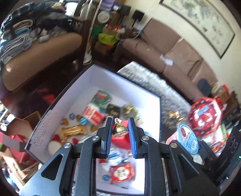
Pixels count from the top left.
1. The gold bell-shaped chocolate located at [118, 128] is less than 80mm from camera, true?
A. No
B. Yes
A. No
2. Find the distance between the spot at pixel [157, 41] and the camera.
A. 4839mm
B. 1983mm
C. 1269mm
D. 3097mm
C. 1269mm
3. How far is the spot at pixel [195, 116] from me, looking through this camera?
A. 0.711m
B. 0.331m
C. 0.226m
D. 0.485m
D. 0.485m
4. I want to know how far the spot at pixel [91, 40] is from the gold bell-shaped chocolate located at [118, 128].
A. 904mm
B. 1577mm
B. 1577mm
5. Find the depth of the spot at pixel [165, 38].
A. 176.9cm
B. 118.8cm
B. 118.8cm
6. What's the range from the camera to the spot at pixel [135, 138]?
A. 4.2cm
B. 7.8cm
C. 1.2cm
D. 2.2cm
B. 7.8cm
